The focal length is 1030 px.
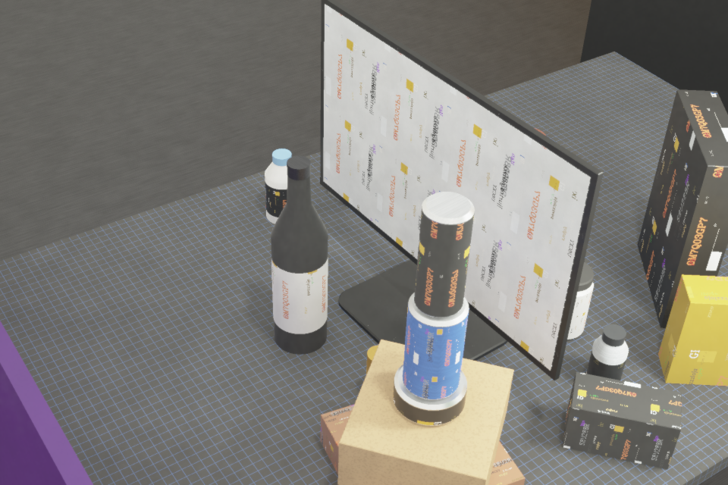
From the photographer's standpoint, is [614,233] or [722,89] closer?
[614,233]

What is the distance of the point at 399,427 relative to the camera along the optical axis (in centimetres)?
118.6

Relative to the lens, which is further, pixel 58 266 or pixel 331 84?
pixel 58 266

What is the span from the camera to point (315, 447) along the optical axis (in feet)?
4.338

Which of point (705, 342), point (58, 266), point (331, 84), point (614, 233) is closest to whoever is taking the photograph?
point (705, 342)

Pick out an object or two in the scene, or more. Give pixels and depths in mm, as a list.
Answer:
- can (434, 352): 1120 mm
- bottle (299, 267): 1350 mm

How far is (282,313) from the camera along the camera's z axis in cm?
141.2

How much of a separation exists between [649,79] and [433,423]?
3.817 feet

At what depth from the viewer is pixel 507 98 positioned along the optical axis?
2.011 meters

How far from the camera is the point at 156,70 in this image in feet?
11.103

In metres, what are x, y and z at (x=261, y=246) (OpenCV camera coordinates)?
(-0.163, 0.007, 1.634)

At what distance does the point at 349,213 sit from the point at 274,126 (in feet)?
4.868

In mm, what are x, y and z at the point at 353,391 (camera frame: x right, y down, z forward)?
(-14, 202, 1400)

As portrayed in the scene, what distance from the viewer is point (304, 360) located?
1443mm

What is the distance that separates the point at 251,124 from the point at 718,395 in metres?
2.002

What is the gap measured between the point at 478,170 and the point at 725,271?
57.3 centimetres

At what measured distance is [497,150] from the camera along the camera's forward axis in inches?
48.08

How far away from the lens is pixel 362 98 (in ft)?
4.654
